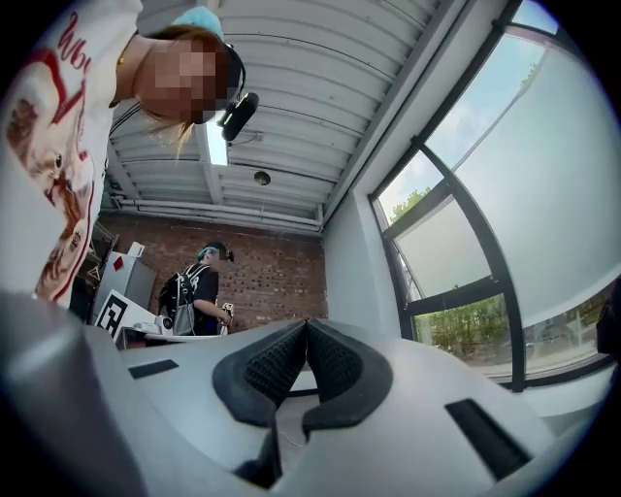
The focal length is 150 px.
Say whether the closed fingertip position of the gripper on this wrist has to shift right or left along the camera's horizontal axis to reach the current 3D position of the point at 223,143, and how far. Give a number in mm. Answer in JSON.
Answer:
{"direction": "left", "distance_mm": 873}

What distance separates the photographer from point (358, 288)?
5.087ft

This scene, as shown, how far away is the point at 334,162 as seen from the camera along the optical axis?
1.965 meters

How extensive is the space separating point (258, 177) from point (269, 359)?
1.872 meters

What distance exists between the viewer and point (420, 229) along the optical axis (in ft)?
4.222

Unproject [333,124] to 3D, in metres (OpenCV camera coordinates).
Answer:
(0.317, -1.419, 1.490)

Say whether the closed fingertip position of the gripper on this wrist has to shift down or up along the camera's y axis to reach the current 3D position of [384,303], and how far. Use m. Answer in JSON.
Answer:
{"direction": "down", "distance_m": 0.522}

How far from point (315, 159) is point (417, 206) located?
1.440 metres

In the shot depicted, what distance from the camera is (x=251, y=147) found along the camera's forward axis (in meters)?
1.698

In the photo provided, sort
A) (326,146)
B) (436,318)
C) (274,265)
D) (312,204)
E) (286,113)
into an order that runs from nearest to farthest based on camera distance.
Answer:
(436,318) → (286,113) → (326,146) → (274,265) → (312,204)

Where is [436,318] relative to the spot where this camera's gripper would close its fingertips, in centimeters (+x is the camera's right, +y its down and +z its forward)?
(111.2, 60.5, 83.0)

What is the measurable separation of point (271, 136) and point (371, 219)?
1.655 m

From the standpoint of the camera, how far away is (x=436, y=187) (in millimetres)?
1020

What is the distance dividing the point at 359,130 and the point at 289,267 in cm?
223.5

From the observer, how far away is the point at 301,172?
6.891 feet

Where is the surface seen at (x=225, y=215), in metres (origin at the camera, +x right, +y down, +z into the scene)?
(-1.325, -0.442, 2.202)

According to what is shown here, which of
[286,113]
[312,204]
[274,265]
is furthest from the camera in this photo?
[312,204]

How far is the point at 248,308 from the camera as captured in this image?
1.926m

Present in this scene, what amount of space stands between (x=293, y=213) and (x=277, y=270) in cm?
115.6

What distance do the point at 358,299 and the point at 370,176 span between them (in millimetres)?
1533

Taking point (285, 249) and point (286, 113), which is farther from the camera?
point (285, 249)

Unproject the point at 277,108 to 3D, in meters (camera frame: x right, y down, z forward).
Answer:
(-0.338, -1.510, 1.303)

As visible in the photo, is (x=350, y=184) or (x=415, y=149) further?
(x=350, y=184)

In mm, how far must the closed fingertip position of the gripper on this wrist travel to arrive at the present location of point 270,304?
2183

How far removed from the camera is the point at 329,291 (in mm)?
2283

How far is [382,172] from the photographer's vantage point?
1687mm

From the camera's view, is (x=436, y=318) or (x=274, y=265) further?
(x=274, y=265)
